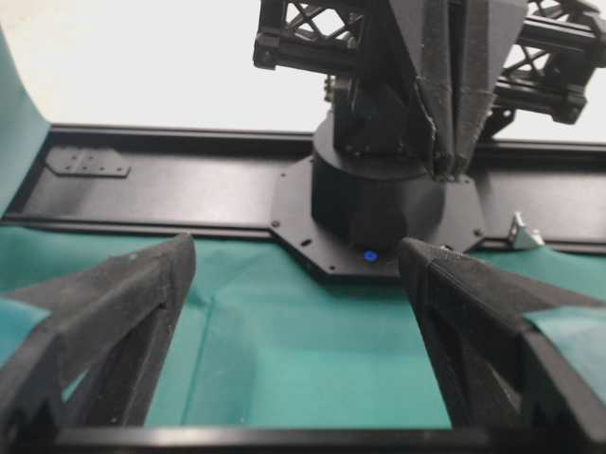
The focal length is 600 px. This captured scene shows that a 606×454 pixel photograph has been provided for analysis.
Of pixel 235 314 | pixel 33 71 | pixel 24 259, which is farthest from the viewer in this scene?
pixel 33 71

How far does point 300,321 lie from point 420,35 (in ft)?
1.097

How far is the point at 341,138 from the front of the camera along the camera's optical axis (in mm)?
528

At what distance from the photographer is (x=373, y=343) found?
486mm

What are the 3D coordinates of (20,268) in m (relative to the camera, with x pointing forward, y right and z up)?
(0.558, -0.253, -0.042)

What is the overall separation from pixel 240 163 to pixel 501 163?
0.978 feet

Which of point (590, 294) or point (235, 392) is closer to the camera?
point (235, 392)

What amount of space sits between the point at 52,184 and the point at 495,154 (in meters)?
0.502

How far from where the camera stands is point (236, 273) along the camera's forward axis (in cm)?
55.0

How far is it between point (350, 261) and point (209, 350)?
146 mm

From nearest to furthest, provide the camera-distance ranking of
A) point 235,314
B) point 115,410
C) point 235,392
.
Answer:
point 115,410
point 235,392
point 235,314

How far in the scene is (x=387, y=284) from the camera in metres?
0.535

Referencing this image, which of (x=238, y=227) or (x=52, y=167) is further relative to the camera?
(x=52, y=167)

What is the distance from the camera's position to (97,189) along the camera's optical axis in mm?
661

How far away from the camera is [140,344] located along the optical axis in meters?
0.129

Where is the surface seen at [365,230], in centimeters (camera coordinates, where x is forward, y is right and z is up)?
(54.0, 6.5, -0.6)

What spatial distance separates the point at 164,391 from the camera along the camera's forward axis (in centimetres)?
46.0

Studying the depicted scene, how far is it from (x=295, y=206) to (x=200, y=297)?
0.433 feet

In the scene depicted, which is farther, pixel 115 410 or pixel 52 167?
pixel 52 167

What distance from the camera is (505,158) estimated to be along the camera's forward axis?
0.689 meters

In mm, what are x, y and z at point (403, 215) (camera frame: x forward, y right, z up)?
(529, 97, 7)

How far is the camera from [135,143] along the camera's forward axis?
72.5 cm

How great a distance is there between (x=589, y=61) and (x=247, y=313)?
1.105 ft
